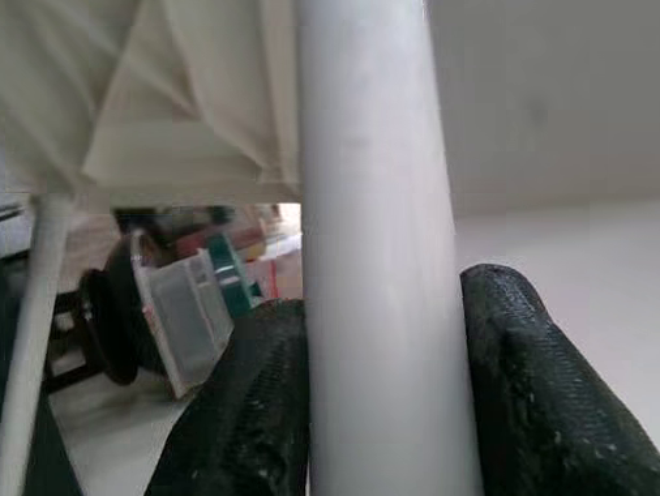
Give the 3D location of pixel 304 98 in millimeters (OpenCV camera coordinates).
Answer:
(-4, -26, 91)

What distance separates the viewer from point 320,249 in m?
0.08

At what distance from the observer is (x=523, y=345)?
6.8 cm

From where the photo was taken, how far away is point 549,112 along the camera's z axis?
90.9 centimetres

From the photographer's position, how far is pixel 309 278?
0.273 ft

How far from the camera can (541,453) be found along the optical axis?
0.06 m

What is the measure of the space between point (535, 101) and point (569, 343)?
0.94 metres

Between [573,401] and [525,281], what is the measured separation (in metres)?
0.03

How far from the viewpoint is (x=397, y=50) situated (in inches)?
3.48

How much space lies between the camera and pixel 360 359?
7.5cm

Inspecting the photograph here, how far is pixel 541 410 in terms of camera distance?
0.196 feet

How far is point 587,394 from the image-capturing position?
0.06 meters

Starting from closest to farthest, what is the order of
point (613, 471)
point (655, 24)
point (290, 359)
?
point (613, 471) < point (290, 359) < point (655, 24)

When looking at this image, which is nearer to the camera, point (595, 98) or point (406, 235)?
point (406, 235)

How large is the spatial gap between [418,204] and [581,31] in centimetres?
91.6

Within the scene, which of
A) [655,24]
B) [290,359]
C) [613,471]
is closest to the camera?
[613,471]

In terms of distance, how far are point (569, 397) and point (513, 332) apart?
0.040 ft

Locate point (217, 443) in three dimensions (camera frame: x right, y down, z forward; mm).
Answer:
(-13, 23, 62)

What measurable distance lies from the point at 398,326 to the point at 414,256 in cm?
1.1

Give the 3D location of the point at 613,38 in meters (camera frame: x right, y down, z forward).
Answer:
(0.447, -0.331, 0.826)

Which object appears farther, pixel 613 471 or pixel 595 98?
pixel 595 98

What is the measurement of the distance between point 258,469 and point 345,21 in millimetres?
70

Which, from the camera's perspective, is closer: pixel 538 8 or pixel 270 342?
pixel 270 342
